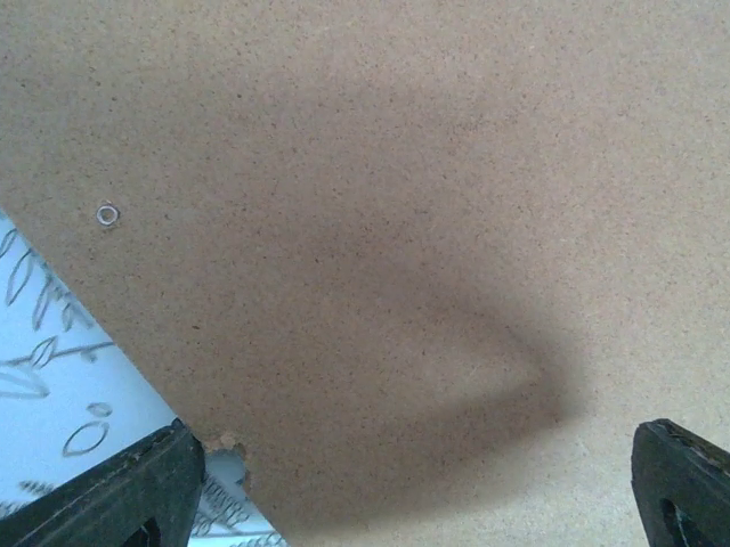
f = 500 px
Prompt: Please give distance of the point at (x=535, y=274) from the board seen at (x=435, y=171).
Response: about 3.3 cm

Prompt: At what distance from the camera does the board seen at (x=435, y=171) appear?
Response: about 10.7 cm

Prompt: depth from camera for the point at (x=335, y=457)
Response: about 10.7 cm

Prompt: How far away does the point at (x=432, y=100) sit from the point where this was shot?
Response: about 10.7 cm

